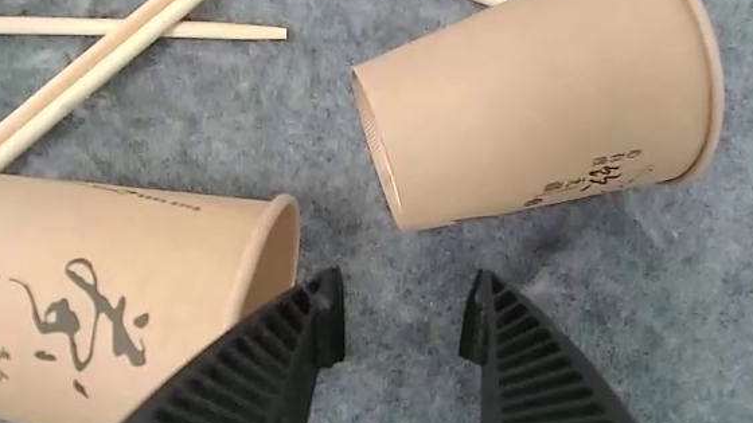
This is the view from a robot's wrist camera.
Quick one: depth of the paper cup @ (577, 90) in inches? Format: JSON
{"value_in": 6.1}
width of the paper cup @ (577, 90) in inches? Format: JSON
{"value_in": 2.3}
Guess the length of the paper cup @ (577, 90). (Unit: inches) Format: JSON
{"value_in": 4.1}
